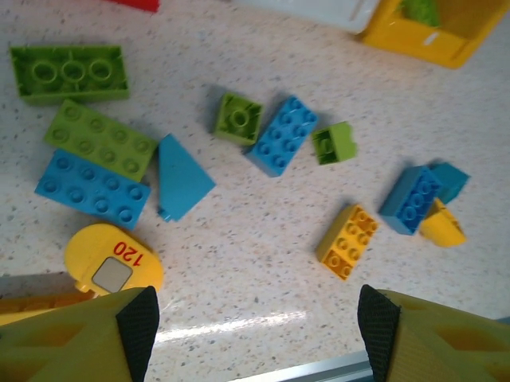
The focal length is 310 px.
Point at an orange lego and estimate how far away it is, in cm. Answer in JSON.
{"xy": [339, 251], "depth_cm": 26.9}
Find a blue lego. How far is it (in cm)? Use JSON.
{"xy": [295, 121], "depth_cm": 25.7}
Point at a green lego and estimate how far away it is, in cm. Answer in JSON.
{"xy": [85, 73], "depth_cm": 20.2}
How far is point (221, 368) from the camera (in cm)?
24.9
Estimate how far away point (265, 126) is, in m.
0.267
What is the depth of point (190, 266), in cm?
24.2
